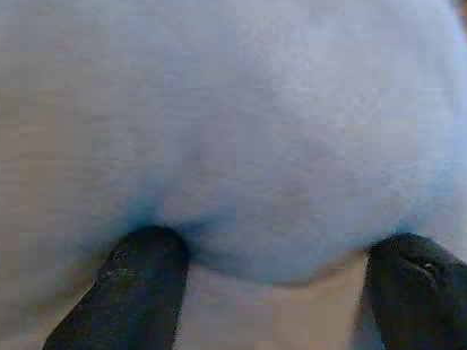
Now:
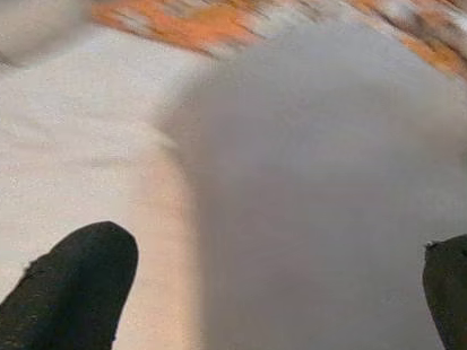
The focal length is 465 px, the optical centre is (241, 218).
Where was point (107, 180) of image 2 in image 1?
out of view
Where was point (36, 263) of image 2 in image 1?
on the gripper
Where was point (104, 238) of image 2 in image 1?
on the gripper
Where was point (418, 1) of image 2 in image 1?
out of view
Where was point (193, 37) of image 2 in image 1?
out of view
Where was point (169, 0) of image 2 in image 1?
out of view
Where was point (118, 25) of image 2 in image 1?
out of view
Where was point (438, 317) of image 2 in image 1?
on the gripper
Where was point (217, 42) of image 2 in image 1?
out of view
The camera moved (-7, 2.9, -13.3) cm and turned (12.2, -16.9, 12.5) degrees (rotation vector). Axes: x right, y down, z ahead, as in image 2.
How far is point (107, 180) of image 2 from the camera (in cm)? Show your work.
In image 1: out of view, so can't triangulate
Depth by eye ≈ 54.9 cm
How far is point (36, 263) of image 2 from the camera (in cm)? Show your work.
In image 1: it moves with the camera, so can't triangulate
Depth by eye ≈ 8.1 cm
